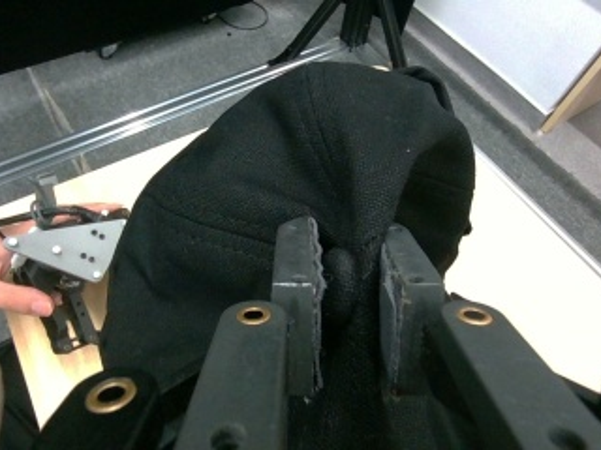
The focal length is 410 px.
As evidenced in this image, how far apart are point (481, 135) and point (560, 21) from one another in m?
0.407

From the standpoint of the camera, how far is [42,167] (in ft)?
4.109

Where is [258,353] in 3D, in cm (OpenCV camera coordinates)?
(-0.6, 1.9, 6.2)

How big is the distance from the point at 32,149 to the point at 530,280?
4.605 feet

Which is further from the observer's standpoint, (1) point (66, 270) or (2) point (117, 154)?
(2) point (117, 154)

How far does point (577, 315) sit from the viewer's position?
18.26 inches

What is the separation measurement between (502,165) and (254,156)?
4.850 feet

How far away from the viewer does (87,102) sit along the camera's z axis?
4.568 feet

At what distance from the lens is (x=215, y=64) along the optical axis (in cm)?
153.7

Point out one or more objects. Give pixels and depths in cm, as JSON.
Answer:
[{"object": "cap", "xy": [282, 179], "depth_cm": 11.5}]

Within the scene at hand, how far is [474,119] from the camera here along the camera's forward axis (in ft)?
4.953

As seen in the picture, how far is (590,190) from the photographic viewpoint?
1.342 meters

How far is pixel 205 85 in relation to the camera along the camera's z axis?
1.462m

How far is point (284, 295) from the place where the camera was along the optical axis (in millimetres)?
77

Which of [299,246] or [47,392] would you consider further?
[47,392]

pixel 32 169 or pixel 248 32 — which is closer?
pixel 32 169

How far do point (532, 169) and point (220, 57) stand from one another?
3.960 ft

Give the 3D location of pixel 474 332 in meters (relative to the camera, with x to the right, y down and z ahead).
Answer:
(0.028, 0.017, 0.065)
